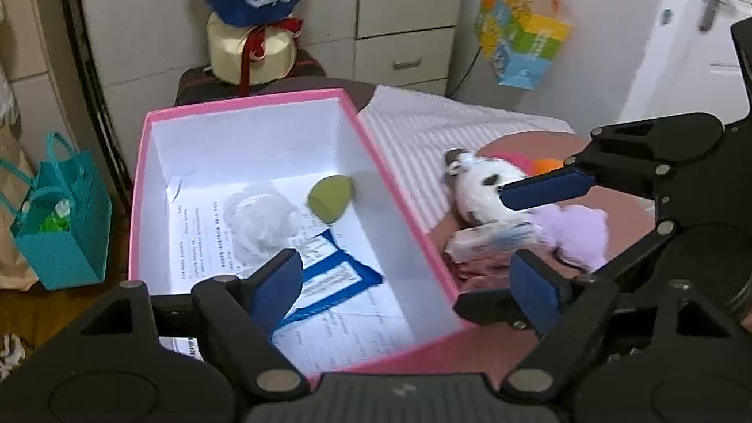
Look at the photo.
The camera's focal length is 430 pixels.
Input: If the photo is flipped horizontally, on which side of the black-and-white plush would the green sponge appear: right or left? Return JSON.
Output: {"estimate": "right"}
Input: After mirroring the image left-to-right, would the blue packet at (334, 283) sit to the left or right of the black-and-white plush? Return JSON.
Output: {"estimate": "right"}
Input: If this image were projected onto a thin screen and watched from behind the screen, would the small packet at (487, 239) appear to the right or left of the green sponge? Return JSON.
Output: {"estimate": "left"}
